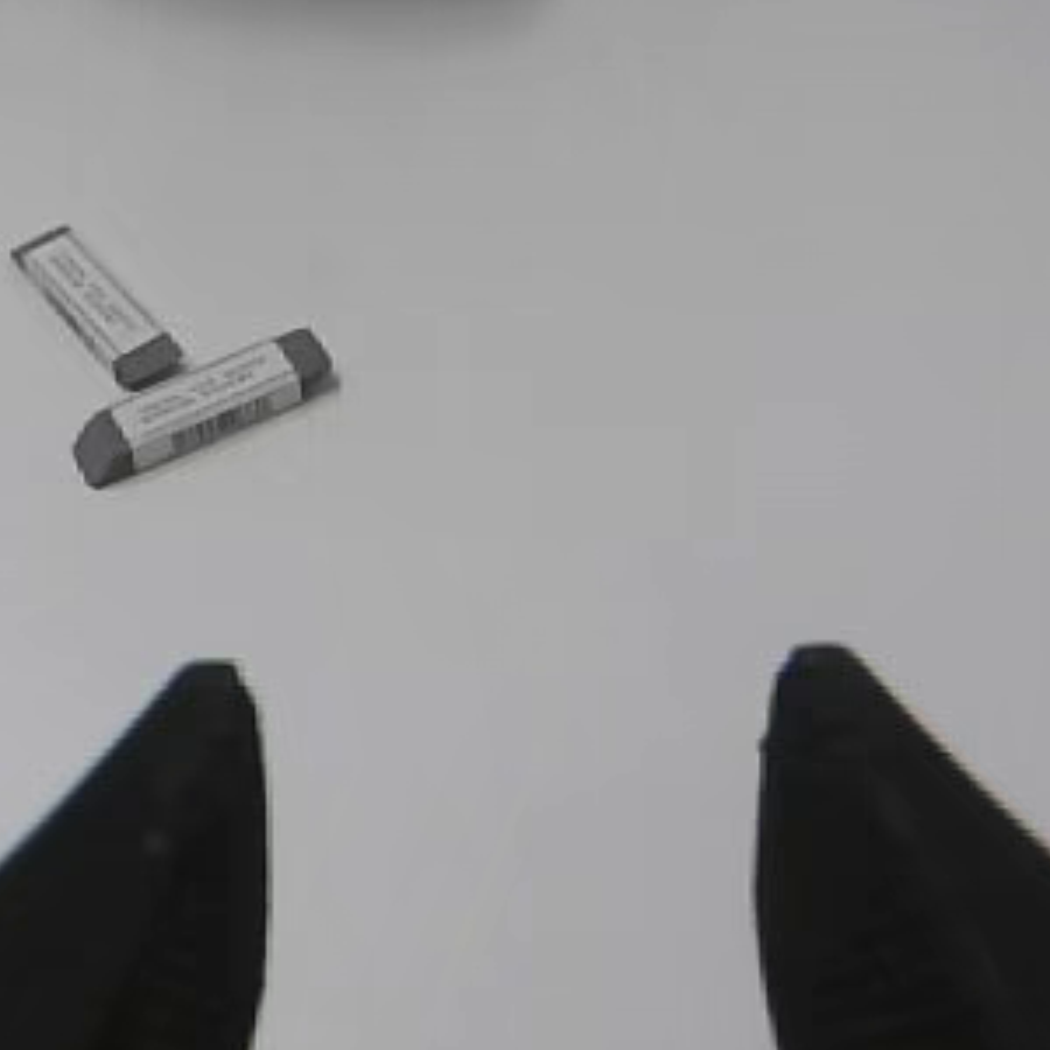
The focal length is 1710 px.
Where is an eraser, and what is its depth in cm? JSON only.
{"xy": [239, 393], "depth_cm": 41.6}
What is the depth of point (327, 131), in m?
0.49
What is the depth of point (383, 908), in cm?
34.8
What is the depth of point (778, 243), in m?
0.47
